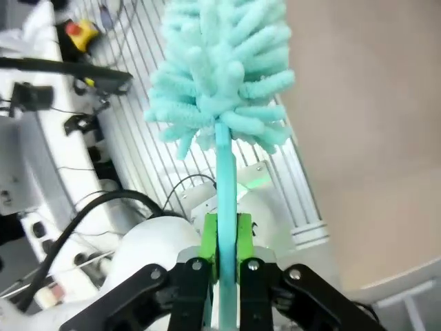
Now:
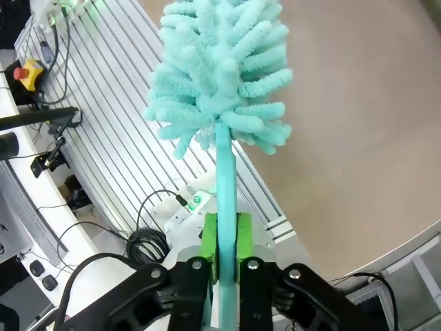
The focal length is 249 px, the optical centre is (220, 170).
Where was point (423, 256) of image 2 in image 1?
[415, 297]
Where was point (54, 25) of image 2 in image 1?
out of view
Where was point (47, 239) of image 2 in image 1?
[60, 202]
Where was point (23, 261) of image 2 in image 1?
[24, 219]
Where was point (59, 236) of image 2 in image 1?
[76, 201]
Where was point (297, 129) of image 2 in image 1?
[353, 141]
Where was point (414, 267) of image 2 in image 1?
[404, 308]
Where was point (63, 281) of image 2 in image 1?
[65, 249]
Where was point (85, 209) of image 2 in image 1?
[109, 180]
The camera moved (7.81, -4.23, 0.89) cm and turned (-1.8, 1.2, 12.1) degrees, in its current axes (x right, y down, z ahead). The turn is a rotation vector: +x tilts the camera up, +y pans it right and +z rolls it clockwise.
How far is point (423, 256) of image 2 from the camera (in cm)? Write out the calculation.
Match in image 1: (415, 297)
Lens distortion: too large to triangulate
Estimated depth ≈ 111.2 cm
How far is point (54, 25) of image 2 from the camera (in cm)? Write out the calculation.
Match in image 1: out of view, so can't triangulate
Estimated depth ≈ 49.7 cm
